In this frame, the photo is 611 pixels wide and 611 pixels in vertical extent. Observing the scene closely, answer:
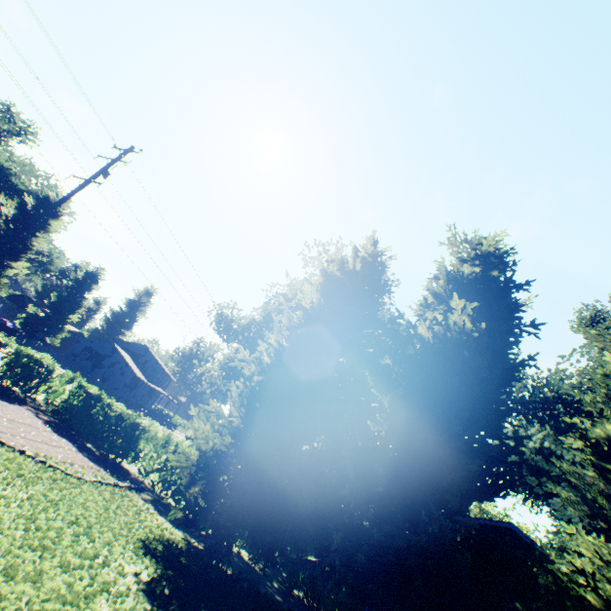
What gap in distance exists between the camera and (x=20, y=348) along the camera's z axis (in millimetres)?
12792

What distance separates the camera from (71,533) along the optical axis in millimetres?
5564

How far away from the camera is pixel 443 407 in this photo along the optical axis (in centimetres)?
906

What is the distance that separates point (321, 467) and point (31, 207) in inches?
1676

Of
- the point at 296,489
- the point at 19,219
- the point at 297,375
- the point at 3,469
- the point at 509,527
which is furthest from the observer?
the point at 19,219

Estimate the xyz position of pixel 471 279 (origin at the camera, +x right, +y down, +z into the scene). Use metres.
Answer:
(5.58, -0.87, 10.54)

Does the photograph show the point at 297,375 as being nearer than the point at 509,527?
Yes

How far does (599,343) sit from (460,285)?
5.11 meters

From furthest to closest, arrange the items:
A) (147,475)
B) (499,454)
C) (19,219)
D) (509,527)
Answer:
(19,219), (509,527), (147,475), (499,454)

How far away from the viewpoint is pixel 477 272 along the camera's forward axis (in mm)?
10787

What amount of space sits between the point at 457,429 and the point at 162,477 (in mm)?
10875

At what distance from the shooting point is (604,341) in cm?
1040

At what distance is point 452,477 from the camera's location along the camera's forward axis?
25.0 feet

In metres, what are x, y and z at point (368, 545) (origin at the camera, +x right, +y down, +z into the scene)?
(1.59, 6.01, 7.75)

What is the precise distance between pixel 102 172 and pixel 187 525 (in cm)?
1549

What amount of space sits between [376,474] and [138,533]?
585cm

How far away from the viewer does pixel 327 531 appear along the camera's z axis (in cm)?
685

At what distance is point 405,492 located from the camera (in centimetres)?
751

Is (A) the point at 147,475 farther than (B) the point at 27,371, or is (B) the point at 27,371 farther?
(B) the point at 27,371

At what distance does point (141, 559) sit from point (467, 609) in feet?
21.2

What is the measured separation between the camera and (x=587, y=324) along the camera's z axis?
81.5 ft

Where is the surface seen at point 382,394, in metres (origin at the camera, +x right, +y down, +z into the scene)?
(2.54, 2.93, 10.24)

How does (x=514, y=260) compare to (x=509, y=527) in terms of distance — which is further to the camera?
(x=509, y=527)
